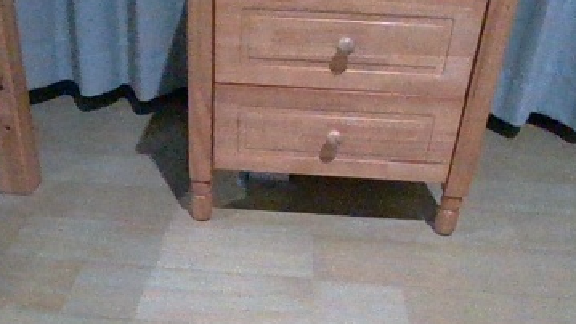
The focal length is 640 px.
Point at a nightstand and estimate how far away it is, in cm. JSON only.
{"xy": [350, 12], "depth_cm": 87.5}
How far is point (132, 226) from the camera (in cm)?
108.2
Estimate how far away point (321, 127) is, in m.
0.96
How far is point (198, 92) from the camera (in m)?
0.94
